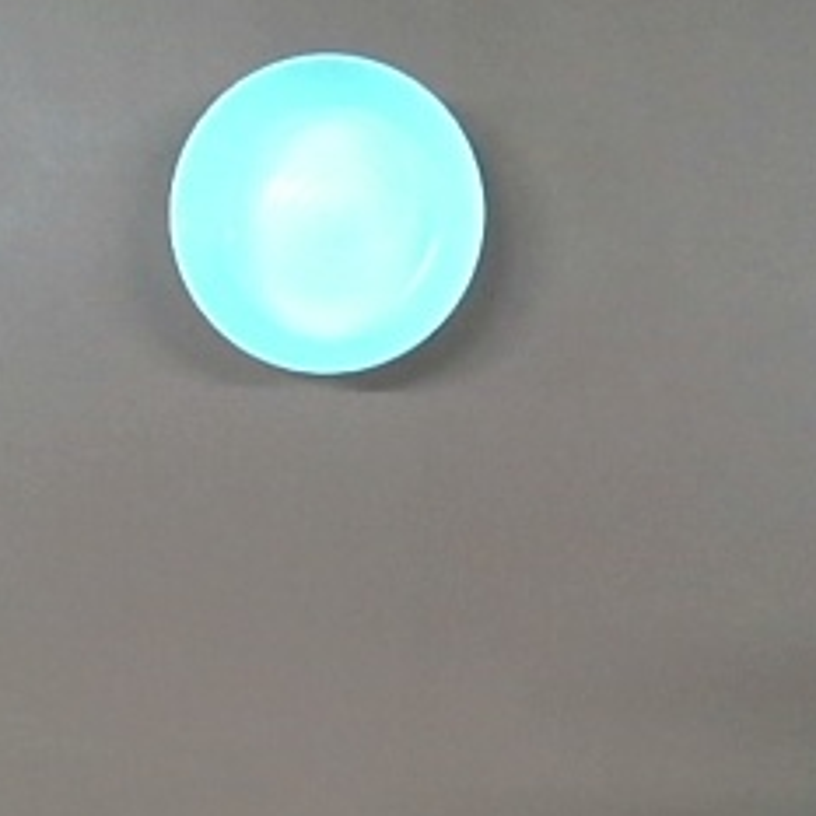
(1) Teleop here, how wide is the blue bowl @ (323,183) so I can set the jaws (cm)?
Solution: about 11.9 cm
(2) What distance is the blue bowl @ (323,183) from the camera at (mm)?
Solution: about 553 mm
